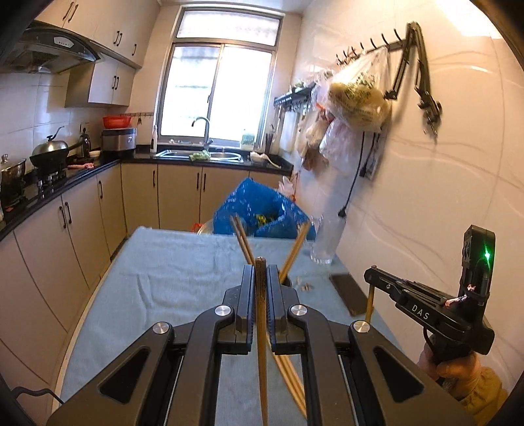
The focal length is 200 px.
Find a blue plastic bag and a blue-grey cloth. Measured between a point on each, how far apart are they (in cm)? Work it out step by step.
Blue plastic bag: at (252, 199), depth ≈ 93.8 cm
Blue-grey cloth: at (164, 275), depth ≈ 44.9 cm
Offset in the image plane ≈ 30.7 cm
Depth offset = 93.8 - 44.9 = 48.9 cm
Distance = sqrt(offset in the image plane^2 + depth offset^2) = sqrt(30.7^2 + 48.9^2) = 57.7 cm
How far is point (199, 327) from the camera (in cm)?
6.3
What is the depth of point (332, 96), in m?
0.58
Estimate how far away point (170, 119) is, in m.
1.81
